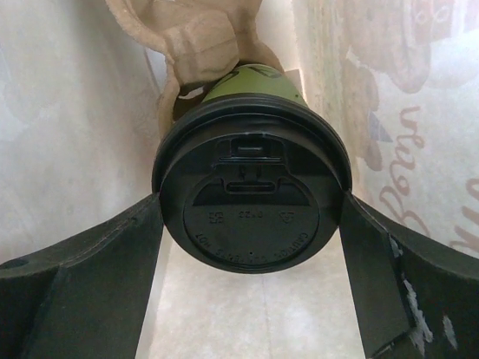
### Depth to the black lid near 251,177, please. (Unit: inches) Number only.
5

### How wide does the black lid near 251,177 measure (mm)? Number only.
82

